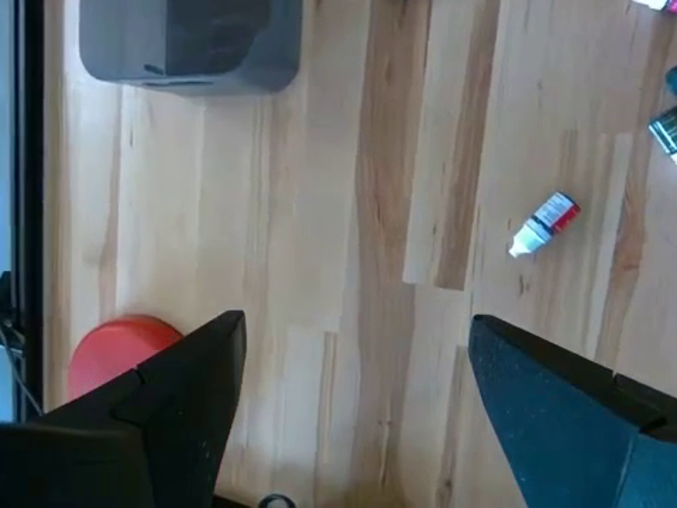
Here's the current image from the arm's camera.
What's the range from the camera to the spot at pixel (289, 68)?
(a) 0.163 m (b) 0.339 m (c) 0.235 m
b
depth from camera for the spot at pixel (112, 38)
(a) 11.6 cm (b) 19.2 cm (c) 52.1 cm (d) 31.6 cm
d
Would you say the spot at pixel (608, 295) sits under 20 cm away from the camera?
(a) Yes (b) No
b
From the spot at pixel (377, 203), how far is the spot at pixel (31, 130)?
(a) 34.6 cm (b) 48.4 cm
a
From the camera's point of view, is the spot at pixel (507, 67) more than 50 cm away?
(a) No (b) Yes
a
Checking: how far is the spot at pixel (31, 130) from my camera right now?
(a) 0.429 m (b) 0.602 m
a
